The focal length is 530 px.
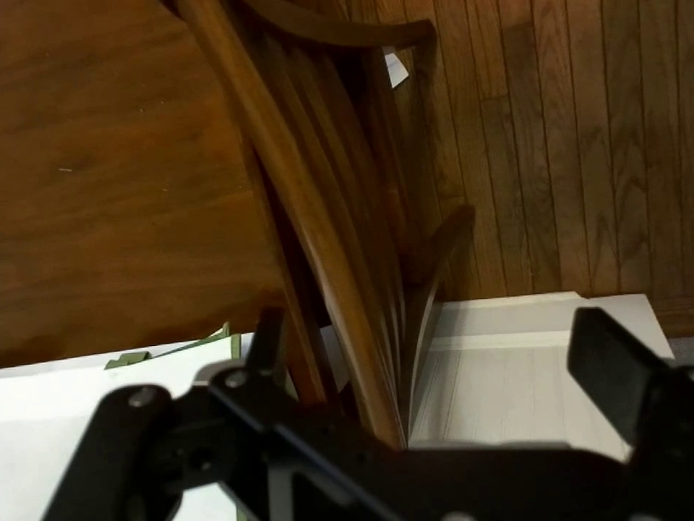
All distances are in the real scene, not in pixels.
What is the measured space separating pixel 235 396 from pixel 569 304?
110.3 centimetres

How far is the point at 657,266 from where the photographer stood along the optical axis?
3.559 ft

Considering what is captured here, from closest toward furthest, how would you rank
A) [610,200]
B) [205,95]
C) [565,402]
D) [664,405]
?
1. [664,405]
2. [205,95]
3. [565,402]
4. [610,200]

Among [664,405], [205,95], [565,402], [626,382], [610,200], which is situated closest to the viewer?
[664,405]

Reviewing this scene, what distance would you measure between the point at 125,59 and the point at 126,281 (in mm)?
205

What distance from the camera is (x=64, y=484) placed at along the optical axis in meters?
0.083

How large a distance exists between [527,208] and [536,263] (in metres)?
0.126

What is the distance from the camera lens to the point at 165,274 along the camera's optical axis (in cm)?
49.1

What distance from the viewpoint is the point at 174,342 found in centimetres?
50.5

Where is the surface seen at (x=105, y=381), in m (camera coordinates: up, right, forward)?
(-0.111, -0.222, 0.480)

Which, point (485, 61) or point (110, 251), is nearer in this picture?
point (110, 251)

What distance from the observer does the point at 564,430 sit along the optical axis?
77.4cm

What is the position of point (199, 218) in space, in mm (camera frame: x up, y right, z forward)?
(36, -127, 453)

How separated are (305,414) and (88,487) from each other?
0.120 feet

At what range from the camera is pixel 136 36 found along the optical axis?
42.4cm

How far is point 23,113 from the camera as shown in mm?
490

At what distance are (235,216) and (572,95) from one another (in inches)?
32.09

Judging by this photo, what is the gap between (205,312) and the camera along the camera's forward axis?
1.594ft

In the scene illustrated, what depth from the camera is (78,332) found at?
56.3cm

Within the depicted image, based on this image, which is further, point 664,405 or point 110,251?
point 110,251

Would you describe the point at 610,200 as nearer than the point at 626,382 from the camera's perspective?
No

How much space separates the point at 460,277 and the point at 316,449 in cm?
115.5

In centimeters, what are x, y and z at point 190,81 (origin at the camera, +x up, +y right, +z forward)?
(14.3, -12.5, 41.9)
